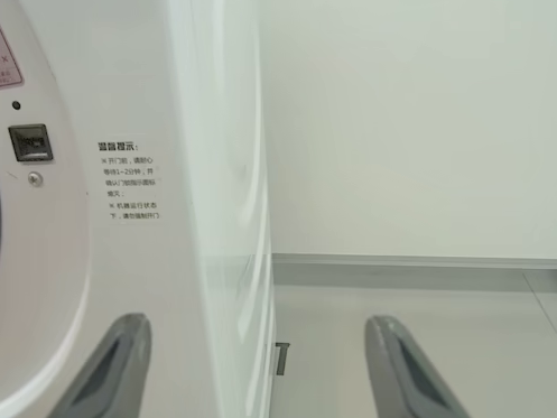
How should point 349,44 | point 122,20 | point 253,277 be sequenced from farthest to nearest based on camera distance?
point 349,44, point 253,277, point 122,20

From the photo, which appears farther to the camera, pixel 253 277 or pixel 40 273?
pixel 253 277

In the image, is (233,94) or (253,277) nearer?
(233,94)

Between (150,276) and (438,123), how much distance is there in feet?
2.050

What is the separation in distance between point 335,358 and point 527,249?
1.190 feet

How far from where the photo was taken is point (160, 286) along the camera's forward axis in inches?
12.36

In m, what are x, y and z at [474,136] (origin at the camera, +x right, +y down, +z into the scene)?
(0.281, -0.103, 0.839)

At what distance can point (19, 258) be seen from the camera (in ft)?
1.081

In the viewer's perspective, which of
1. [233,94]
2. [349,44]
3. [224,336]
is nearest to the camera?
[224,336]

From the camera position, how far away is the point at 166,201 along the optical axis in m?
0.292

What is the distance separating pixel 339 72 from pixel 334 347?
1.317ft

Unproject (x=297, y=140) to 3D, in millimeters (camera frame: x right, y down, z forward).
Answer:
(27, -102, 861)

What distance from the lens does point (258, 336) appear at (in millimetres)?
561

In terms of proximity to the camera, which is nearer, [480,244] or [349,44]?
[349,44]

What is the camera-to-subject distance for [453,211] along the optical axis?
895 mm

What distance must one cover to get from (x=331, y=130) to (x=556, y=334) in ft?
1.519

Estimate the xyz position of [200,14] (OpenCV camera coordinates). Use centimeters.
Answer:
(-4.3, -10.4, 30.8)

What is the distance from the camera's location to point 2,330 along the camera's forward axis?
0.353 m

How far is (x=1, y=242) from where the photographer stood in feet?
1.068

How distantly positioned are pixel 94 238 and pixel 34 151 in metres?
0.058

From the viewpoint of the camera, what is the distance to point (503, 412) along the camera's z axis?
0.708 meters

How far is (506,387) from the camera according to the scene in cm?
75.2

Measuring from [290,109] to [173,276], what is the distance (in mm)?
566
